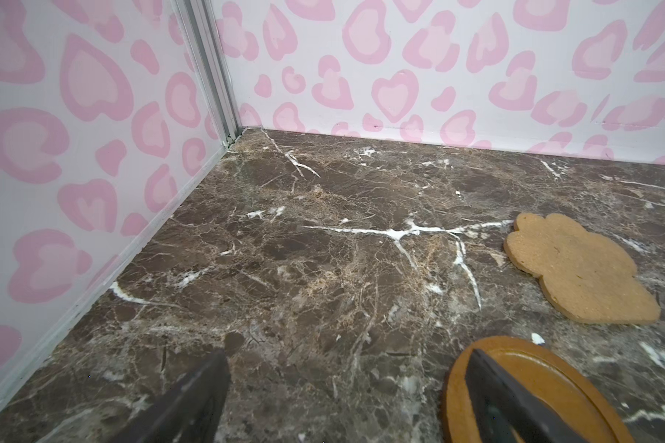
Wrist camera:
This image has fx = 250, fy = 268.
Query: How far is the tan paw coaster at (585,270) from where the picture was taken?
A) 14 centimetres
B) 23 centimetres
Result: B
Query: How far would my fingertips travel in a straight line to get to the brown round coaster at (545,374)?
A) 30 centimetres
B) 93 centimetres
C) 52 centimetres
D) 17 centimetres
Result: D
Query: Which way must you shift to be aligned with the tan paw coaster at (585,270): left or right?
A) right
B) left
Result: A
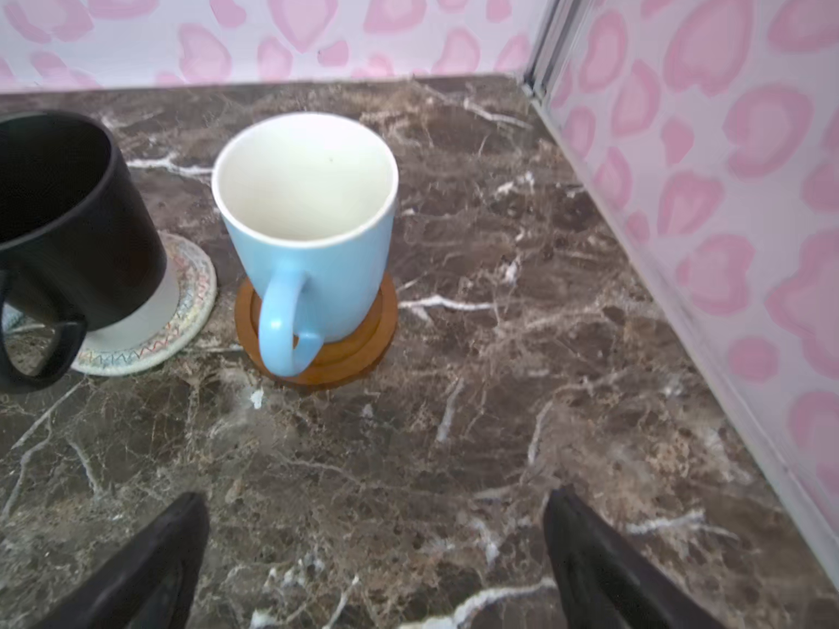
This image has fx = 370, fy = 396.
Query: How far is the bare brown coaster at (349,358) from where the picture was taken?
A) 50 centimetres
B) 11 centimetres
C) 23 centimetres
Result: C
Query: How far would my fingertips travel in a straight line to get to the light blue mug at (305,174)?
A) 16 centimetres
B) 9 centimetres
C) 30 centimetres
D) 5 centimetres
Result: A
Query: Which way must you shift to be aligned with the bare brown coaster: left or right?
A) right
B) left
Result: B
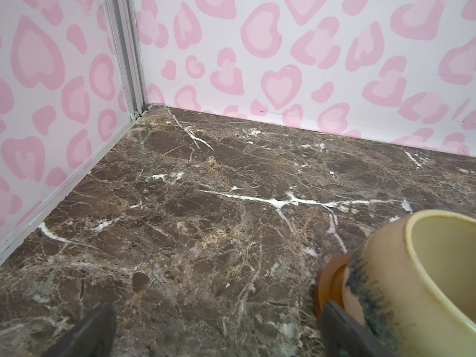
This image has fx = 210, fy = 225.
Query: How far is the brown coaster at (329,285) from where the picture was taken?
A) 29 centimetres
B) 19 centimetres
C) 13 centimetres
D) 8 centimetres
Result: B
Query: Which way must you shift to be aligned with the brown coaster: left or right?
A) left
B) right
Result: B
